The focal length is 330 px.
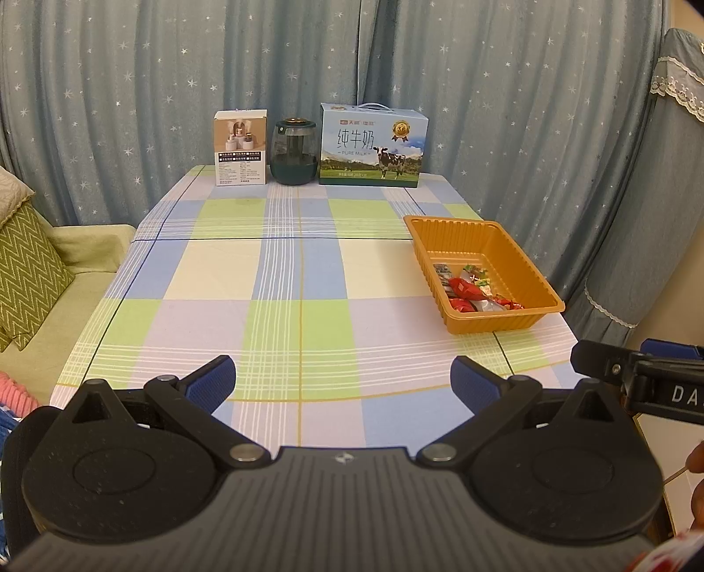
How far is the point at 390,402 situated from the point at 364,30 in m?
0.918

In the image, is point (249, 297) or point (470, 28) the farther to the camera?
point (470, 28)

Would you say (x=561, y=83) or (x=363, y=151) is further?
(x=561, y=83)

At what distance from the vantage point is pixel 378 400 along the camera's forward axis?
0.373 m

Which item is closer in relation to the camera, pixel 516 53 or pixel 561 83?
pixel 516 53

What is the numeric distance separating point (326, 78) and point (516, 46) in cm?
66.9

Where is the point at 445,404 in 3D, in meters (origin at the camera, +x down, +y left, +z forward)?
(0.155, -0.125, 0.372)

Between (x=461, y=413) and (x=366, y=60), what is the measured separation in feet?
2.971

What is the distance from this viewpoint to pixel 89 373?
1.106ft

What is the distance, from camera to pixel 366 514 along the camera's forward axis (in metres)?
0.044

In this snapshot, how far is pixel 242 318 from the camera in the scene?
458mm

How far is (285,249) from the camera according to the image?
1.975ft

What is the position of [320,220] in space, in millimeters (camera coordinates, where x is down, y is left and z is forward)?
(-126, 51, 696)

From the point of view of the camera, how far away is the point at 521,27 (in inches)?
29.18

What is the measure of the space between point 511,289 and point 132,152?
3.839 ft

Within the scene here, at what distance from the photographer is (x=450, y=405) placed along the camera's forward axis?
370 mm

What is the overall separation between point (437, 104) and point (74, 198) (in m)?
1.376

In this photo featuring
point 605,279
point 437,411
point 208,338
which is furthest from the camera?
point 605,279

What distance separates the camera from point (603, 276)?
1.149m

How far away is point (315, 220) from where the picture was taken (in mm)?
695

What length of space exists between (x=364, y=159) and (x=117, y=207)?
0.959m

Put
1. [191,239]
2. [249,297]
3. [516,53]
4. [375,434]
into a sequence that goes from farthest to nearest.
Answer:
[516,53] > [191,239] > [249,297] > [375,434]

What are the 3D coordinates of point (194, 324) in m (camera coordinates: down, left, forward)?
(0.066, 0.214, 0.437)
